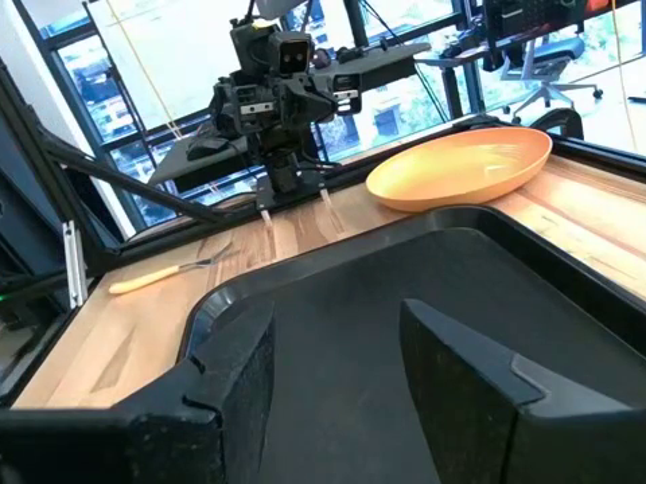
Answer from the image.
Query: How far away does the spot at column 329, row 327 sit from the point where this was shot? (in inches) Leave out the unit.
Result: 16.3
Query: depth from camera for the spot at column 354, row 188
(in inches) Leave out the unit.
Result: 29.2
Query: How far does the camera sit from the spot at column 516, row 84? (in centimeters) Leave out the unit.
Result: 333.6
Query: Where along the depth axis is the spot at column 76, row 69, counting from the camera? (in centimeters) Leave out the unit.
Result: 318.3
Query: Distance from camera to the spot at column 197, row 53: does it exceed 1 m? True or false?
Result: true
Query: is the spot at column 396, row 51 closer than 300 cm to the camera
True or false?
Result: true
